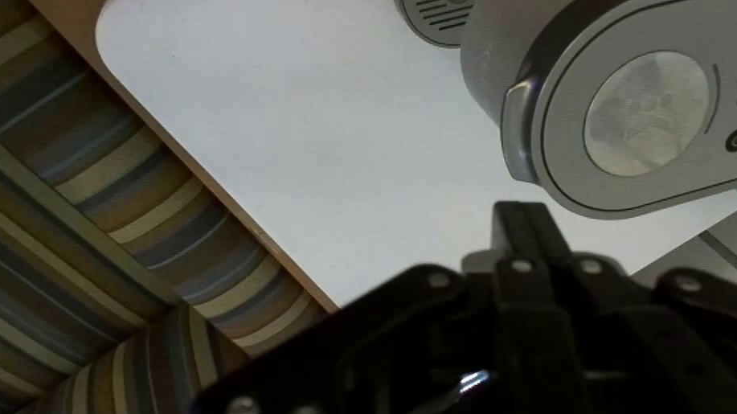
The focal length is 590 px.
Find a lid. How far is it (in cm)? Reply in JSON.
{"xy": [652, 109], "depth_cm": 26.5}
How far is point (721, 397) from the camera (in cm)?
8.1
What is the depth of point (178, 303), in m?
0.95
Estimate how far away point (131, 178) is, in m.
0.61
